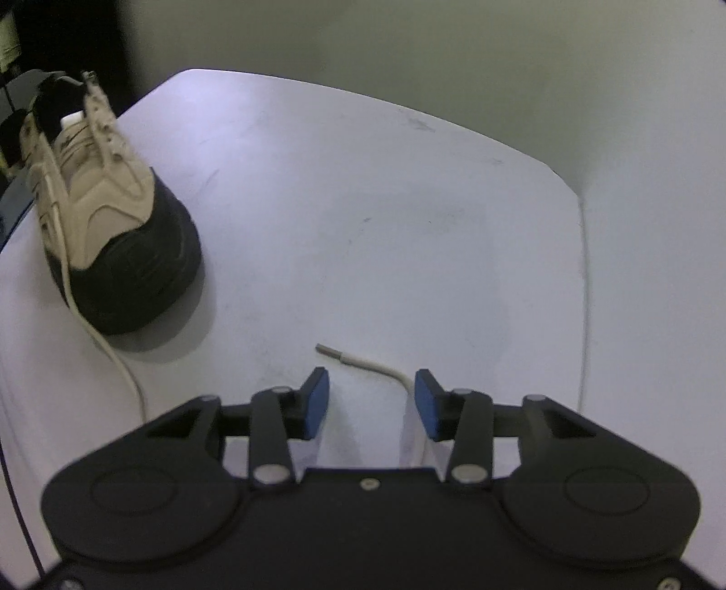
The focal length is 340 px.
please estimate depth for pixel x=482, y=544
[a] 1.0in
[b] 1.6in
[b] 1.6in
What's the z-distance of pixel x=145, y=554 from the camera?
1.2in
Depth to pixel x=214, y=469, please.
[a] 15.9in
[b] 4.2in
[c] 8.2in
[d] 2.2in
[d] 2.2in
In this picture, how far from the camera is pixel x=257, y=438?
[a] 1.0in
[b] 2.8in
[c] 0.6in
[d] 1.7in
[b] 2.8in
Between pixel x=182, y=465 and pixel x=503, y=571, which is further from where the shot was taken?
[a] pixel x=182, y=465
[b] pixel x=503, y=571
[a] pixel x=182, y=465
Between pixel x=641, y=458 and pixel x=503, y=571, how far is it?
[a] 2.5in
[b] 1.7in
[b] 1.7in
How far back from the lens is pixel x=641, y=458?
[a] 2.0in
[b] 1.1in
[a] 2.0in
